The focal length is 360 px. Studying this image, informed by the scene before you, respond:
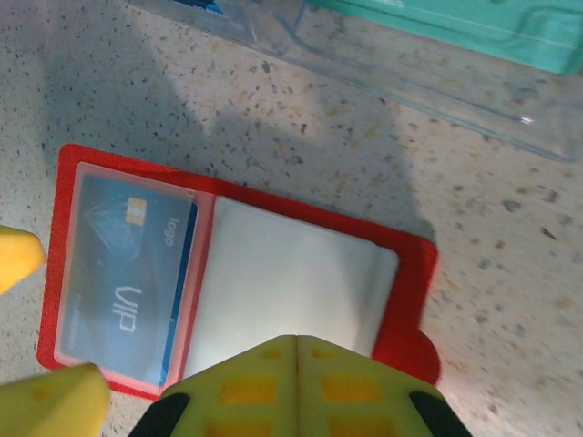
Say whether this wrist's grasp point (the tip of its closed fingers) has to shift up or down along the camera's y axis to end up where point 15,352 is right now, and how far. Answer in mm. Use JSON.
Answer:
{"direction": "down", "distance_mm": 52}

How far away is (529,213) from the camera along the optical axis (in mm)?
100

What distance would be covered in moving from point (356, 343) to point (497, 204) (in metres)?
0.065

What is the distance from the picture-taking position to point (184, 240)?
0.481 ft

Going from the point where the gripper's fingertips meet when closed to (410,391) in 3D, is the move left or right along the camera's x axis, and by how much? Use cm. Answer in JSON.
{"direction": "right", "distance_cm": 2.0}

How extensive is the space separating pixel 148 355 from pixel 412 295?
11.6 centimetres

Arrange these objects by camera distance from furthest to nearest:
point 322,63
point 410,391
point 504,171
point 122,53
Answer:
point 122,53 → point 322,63 → point 504,171 → point 410,391

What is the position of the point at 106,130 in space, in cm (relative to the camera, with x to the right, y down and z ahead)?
(-9.6, -4.7, 18.2)

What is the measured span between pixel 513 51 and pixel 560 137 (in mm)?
26

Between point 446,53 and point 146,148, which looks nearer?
point 446,53

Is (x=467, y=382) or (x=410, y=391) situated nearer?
(x=410, y=391)

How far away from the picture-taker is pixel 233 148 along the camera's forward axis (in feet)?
0.477

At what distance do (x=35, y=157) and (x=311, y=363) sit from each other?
8.78 inches

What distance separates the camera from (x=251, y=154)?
0.141m

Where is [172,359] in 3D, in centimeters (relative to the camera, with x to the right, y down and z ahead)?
(-5.3, 6.0, 15.5)

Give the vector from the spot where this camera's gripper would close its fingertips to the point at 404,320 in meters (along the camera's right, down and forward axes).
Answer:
(0.035, -0.003, 0.022)

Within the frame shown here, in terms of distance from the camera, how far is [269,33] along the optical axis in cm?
13.5

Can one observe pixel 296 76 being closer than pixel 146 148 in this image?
Yes

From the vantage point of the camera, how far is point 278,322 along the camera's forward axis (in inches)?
5.47

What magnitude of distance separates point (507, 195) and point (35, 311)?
0.855ft

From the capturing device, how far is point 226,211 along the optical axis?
0.471 feet

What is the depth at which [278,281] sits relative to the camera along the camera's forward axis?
13.8 cm

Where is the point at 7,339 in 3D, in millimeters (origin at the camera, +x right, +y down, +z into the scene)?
(-192, 79, 238)

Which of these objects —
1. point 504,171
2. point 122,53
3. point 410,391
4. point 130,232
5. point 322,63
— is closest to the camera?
point 410,391

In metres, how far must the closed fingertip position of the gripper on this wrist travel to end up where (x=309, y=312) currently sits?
0.040

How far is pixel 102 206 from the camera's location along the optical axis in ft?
0.495
